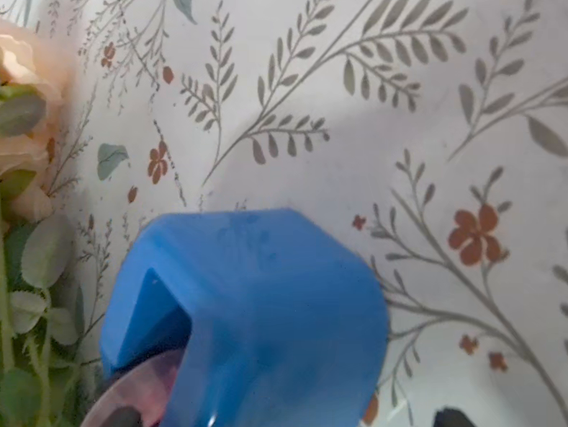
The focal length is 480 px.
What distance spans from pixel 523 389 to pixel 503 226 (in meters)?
0.032

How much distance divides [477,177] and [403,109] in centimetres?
2.7

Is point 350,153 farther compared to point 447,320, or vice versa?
point 350,153

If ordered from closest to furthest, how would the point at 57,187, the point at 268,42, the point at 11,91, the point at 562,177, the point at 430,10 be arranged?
1. the point at 562,177
2. the point at 430,10
3. the point at 268,42
4. the point at 11,91
5. the point at 57,187

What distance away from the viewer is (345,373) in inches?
4.78

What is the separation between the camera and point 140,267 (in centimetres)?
12.1

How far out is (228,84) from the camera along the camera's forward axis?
182mm

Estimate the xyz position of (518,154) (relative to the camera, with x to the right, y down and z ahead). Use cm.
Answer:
(5.3, -1.3, 10.8)

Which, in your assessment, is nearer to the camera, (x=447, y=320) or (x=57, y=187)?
(x=447, y=320)

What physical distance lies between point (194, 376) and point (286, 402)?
2.2cm

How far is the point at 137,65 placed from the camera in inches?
9.13

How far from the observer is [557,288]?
10.2 centimetres

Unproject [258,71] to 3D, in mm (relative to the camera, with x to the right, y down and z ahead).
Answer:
(-9, -48, 170)

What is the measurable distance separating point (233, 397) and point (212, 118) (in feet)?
0.367

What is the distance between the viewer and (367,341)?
124 millimetres

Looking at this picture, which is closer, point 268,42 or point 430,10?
point 430,10

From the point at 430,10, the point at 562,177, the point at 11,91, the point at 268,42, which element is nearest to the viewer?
the point at 562,177

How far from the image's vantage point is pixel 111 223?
9.35 inches

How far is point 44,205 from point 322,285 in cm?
22.6

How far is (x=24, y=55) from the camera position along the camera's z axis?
0.260 m

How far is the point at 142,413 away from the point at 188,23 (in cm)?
14.8

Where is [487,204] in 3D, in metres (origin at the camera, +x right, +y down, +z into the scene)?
(0.047, -0.002, 0.112)

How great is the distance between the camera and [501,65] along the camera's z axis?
4.35 inches
